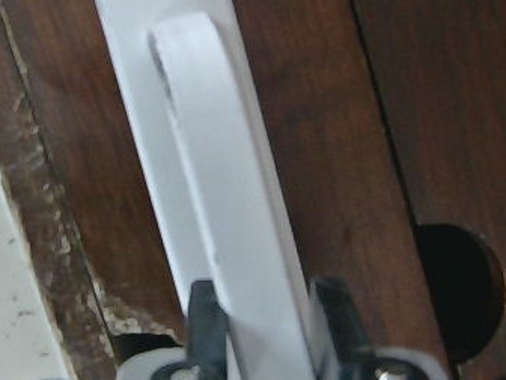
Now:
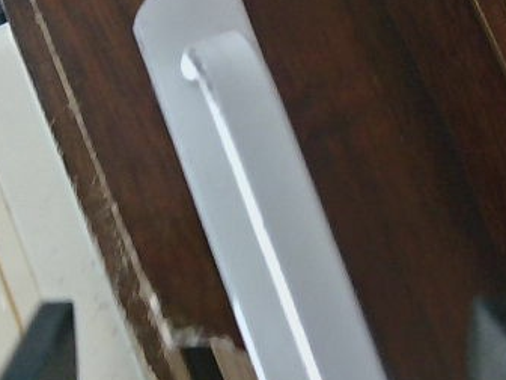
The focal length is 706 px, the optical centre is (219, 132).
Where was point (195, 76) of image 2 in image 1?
moved
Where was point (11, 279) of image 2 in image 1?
out of view
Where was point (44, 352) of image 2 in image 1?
on the gripper
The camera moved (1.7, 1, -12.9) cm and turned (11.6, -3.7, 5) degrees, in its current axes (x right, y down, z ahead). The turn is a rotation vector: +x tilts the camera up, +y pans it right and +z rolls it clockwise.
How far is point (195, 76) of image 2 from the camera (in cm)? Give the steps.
In image 1: it moved, so can't triangulate
Depth ~ 16.6 cm
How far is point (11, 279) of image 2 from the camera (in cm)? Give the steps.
In image 1: out of view, so can't triangulate
Depth ~ 29.2 cm
